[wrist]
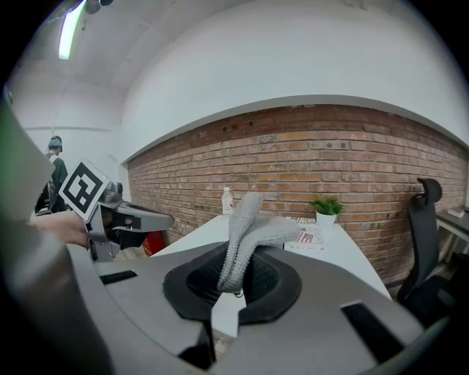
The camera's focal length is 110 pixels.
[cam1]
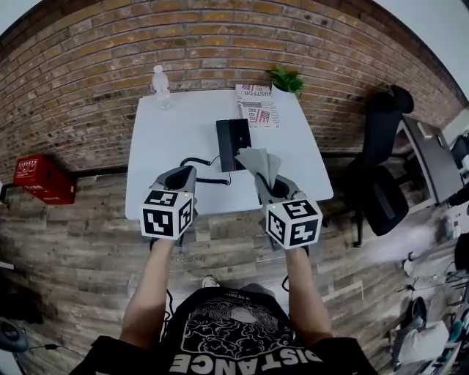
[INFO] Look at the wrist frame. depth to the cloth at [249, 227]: 9.8 centimetres
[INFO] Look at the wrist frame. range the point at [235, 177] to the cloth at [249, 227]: 65.4 centimetres
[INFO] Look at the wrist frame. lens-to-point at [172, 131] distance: 78.0 centimetres
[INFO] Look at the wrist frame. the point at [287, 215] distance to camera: 62.8 centimetres
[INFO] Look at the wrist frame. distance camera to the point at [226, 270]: 7.5 centimetres
